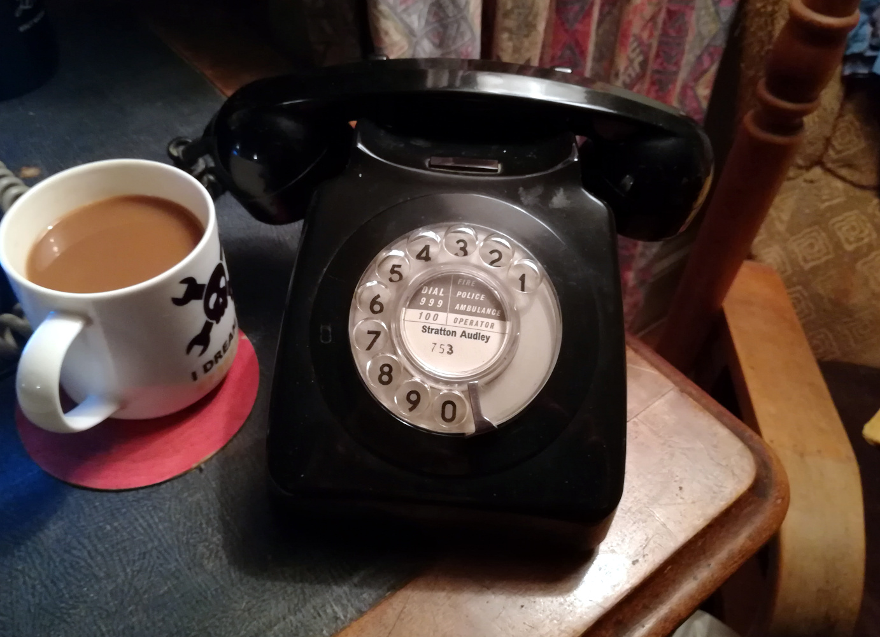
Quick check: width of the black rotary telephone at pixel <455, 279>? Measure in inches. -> 7.7 inches
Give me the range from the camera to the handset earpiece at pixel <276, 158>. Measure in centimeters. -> 42.6 centimeters
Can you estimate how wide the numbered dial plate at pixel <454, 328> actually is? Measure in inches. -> 3.4 inches
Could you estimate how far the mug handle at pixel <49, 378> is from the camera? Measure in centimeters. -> 35.1 centimeters
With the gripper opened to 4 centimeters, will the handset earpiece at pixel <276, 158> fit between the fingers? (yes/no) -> no
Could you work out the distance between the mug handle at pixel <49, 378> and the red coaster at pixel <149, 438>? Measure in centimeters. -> 8.6 centimeters
